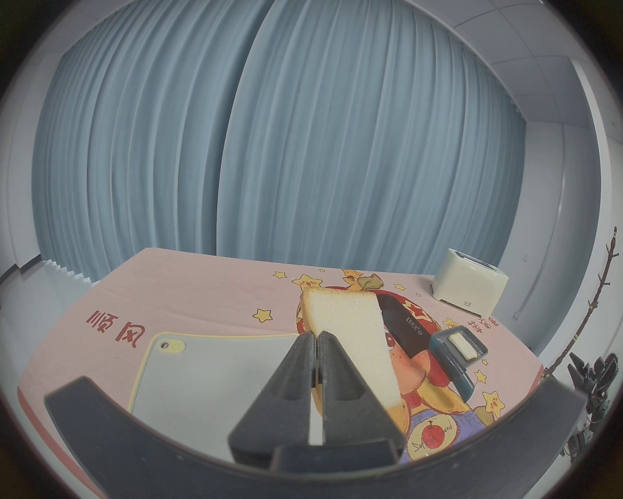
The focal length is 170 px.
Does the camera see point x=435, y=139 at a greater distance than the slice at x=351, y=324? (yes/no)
yes
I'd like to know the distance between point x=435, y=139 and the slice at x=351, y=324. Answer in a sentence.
It comes to 1.451 m.
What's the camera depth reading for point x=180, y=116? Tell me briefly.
About 0.631 m.
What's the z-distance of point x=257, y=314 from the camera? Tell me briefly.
Looks like 0.311 m.
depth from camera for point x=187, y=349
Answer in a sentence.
The camera is 0.197 m from point x=187, y=349.
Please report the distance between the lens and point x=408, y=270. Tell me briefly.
Maybe 1.294 m.
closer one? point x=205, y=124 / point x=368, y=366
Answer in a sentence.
Point x=368, y=366 sits closer.
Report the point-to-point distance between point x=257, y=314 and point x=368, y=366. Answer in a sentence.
The distance is about 0.275 m.
